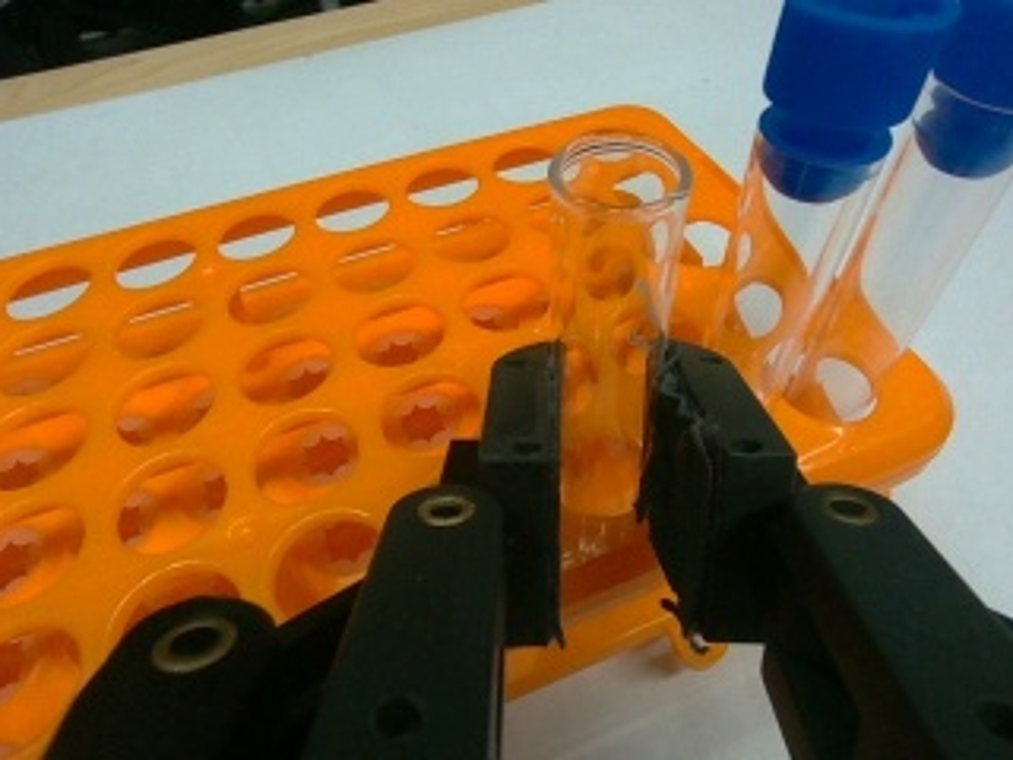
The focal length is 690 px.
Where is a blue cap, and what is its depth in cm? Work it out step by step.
Pixel: (856, 45)
Endpoints: (773, 48), (906, 115)
Span in the image = sqrt((906 - 773)^2 + (115 - 48)^2) = 149 px
Physical span ≈ 1.5 cm
Depth = focal length * physical span / span in the image = 690 * 1.5 / 149 = 6.9 cm
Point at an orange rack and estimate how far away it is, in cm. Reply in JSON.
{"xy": [175, 391], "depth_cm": 13.1}
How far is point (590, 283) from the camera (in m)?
0.071
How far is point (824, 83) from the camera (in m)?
0.067
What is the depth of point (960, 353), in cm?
19.1
